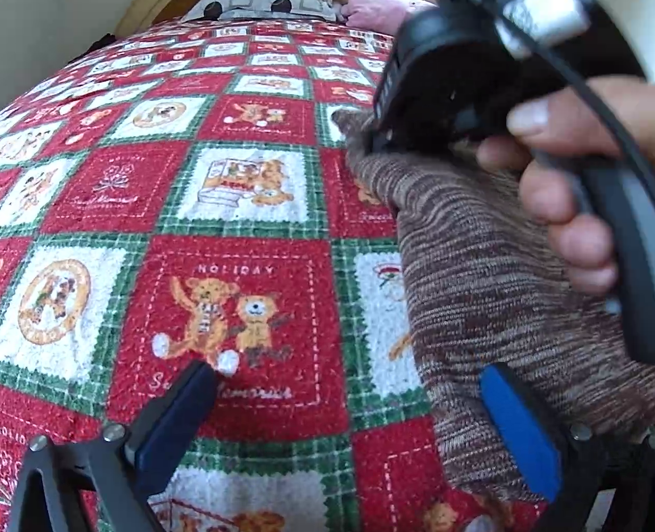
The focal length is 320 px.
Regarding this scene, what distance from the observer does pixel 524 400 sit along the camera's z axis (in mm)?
75

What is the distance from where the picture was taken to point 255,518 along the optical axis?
7.7 centimetres

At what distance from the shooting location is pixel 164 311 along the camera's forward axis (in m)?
0.12

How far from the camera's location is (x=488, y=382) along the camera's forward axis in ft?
0.32

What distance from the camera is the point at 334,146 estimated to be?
23.6 centimetres

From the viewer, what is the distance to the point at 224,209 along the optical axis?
17.0 cm

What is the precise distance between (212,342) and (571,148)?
145 mm

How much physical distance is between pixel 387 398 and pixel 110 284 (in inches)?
5.34

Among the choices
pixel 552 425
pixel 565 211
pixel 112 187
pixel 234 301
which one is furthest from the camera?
pixel 112 187

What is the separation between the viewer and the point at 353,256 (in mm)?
161

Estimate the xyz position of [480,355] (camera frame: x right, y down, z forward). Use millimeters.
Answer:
(61, 36, 113)

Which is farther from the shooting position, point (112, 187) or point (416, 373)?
point (112, 187)

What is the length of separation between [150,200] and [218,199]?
4.4 centimetres

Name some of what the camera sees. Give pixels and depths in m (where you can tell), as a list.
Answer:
- grey patterned pillow (263,3)
- brown striped knit garment (491,294): 0.122 m

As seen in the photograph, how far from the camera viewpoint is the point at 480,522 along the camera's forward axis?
78 millimetres

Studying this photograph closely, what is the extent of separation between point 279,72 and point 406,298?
1.208 feet

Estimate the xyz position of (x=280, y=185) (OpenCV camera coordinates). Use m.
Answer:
(-0.030, -0.050, 0.192)

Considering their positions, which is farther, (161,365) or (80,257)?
(80,257)
